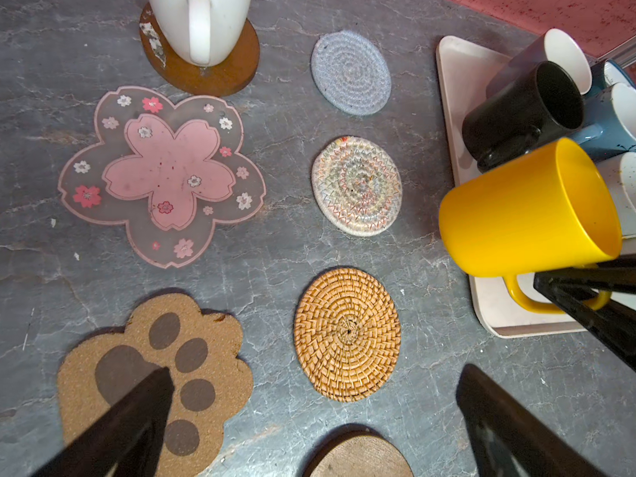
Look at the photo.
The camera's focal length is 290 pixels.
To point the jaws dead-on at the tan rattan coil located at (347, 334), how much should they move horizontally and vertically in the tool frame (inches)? 1.3 inches to the right, then 4.8 inches down
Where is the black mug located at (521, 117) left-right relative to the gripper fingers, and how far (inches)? 9.1 inches to the right
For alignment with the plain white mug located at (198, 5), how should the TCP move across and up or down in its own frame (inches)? 2.8 inches to the left, then 4.6 inches up
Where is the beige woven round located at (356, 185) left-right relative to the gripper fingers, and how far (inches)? 1.8 inches to the right
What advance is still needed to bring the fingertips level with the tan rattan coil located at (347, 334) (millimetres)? 132 millimetres
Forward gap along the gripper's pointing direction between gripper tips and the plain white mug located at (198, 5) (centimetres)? 16.3 centimetres
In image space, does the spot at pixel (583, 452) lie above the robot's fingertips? no
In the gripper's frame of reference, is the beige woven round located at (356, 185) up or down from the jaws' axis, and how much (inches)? 0.9 inches down
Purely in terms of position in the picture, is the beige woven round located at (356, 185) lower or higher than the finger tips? higher
